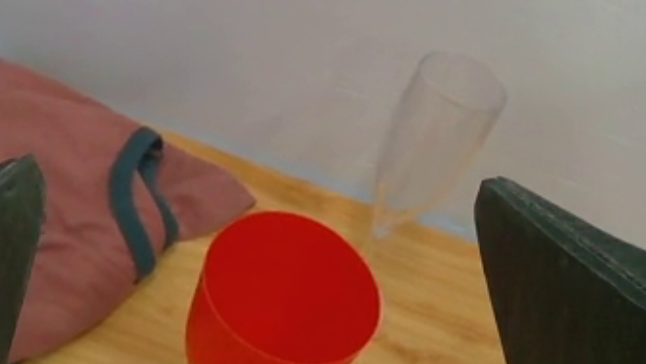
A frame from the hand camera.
The maroon bag near column 64, row 185 appears at a camera distance of 21 inches.
For the fingers to line up with the maroon bag near column 64, row 185, the hand should shift 5 inches to the left.
